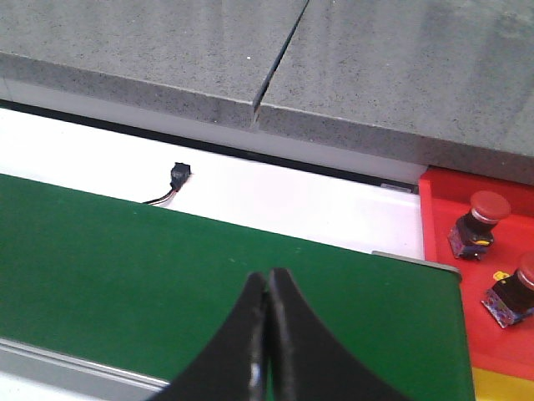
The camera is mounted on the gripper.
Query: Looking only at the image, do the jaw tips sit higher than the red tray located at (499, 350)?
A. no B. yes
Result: B.
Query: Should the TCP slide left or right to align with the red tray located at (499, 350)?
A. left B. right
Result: B.
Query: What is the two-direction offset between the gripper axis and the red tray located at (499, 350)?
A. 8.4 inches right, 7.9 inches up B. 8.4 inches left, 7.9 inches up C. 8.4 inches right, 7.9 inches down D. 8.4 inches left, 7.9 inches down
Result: C.
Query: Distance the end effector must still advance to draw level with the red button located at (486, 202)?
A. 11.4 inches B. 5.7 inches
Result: A.
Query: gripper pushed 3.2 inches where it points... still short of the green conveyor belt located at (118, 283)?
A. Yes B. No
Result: A.
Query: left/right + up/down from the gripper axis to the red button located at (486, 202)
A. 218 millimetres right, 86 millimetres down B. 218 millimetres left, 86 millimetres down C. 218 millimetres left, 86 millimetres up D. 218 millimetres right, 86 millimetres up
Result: A.
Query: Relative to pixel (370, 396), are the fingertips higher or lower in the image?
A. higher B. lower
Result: A.
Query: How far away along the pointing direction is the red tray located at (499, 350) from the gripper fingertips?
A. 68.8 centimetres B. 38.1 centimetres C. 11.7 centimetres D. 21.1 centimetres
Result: D.
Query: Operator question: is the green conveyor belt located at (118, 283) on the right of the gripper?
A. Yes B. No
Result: B.
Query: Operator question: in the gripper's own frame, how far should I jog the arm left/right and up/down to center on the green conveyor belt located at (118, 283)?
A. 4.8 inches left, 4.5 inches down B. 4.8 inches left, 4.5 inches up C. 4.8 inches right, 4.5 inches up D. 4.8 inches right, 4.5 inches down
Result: A.
